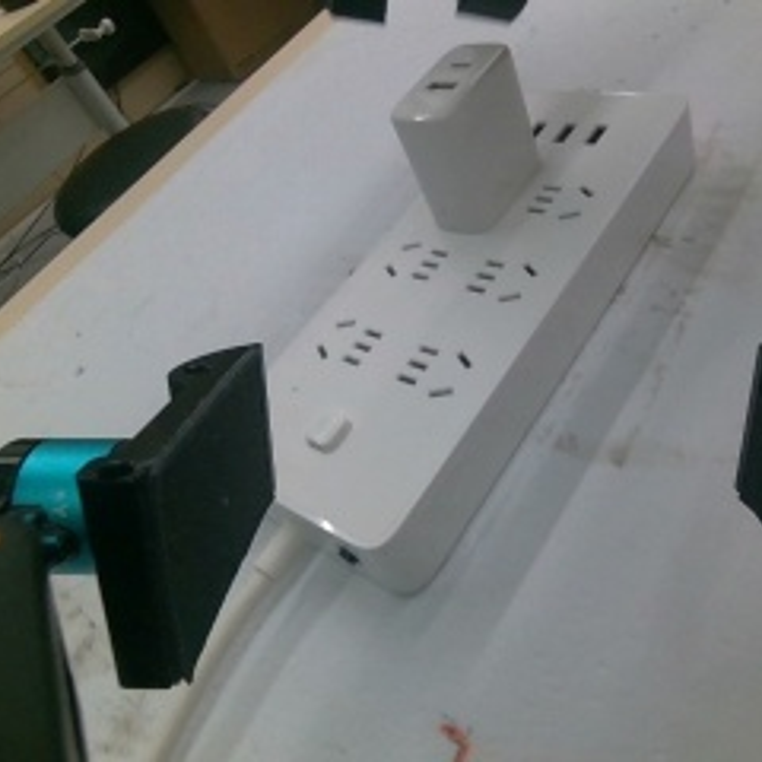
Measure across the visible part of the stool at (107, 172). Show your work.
Actual size ≈ 28.9 cm
Edges: (56, 220), (180, 105)
Size in the image = √((180 - 56)² + (220 - 105)²) = 169 px
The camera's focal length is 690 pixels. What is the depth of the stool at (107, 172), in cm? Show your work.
Depth = focal length · actual size / size in the image = 690 · 28.9 / 169 = 118.0 cm
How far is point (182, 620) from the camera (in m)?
0.08
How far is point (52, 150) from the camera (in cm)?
170.8
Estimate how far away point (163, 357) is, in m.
0.33
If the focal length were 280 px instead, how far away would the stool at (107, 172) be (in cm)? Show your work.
Depth = focal length · actual size / size in the image = 280 · 28.9 / 169 = 47.9 cm
